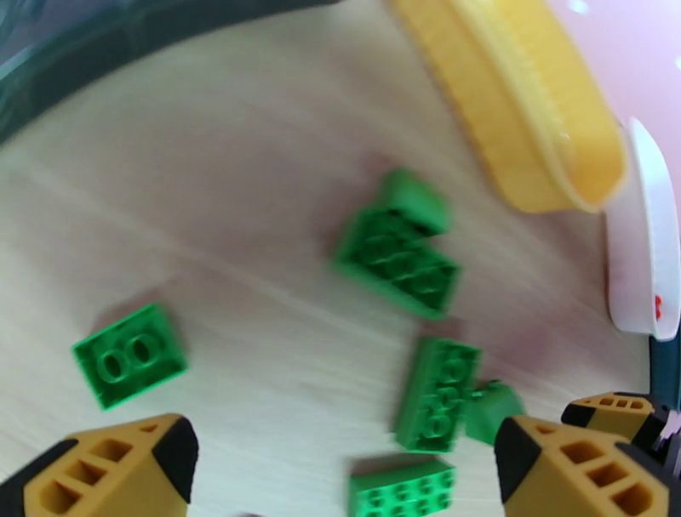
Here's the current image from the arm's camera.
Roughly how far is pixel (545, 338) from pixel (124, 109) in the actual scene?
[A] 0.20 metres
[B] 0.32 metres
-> [B] 0.32 metres
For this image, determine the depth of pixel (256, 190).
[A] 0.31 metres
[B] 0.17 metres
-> [B] 0.17 metres
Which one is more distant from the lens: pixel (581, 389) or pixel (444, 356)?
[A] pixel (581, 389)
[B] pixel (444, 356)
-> [A] pixel (581, 389)
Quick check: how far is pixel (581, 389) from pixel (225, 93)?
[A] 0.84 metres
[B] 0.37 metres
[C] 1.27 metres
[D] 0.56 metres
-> [B] 0.37 metres
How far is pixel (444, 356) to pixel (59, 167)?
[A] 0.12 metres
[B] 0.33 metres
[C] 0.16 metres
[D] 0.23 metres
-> [D] 0.23 metres
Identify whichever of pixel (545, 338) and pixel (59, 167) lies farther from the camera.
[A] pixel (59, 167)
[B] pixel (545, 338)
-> [B] pixel (545, 338)
